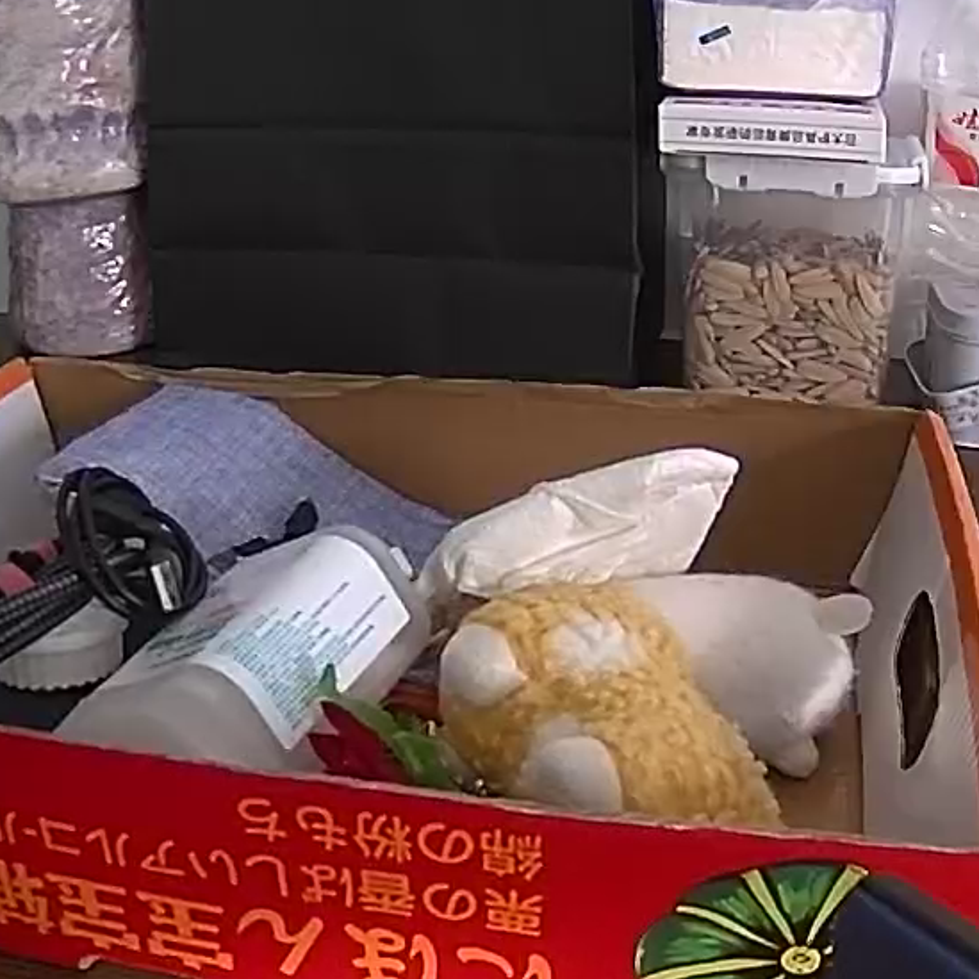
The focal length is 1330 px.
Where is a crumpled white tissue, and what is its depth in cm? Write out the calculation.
Pixel: (585, 518)
Edges: (425, 570), (724, 499)
Apparent size = √((724 - 425)² + (570 - 499)²) = 307 px
Physical size ≈ 7.8 cm
Distance = focal length · physical size / apparent size = 1330 · 7.8 / 307 = 33.8 cm
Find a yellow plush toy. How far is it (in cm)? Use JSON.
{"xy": [612, 696], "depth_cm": 29.5}
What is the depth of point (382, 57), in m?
0.60
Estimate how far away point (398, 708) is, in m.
0.32
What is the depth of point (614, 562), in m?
0.33
